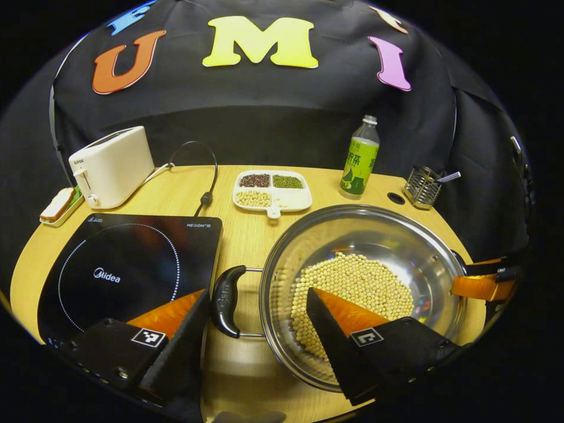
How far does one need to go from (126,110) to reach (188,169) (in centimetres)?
35.5

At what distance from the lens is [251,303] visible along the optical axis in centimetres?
19.5

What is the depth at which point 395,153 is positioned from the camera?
0.587 metres

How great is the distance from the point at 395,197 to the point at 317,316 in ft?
1.423

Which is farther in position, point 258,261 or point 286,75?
point 286,75

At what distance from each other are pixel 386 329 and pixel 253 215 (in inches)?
11.48

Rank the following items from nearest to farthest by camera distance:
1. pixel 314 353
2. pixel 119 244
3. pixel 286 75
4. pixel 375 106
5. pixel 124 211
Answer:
pixel 314 353 < pixel 119 244 < pixel 124 211 < pixel 286 75 < pixel 375 106

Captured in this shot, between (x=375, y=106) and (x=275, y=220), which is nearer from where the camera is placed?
(x=275, y=220)

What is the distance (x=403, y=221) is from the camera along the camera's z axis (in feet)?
0.770

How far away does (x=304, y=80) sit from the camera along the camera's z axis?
0.427 metres

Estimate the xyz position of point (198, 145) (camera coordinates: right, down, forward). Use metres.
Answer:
(-0.255, -0.236, 0.509)

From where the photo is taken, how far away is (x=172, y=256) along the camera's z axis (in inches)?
7.01

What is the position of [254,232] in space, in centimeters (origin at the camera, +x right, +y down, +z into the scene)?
(-4.4, 3.8, 29.7)

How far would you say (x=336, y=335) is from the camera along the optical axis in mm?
82

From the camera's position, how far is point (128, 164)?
31.1 centimetres

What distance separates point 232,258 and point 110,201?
1.038 feet

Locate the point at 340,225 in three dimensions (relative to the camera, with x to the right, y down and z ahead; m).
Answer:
(0.079, 0.022, 0.243)

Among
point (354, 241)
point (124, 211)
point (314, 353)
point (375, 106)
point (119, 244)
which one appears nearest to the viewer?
point (314, 353)

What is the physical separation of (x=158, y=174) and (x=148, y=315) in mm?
491

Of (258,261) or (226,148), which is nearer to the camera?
(258,261)

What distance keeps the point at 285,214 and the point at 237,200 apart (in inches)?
3.82

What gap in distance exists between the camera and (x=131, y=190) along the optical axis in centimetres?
33.2

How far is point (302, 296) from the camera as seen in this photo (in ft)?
0.644
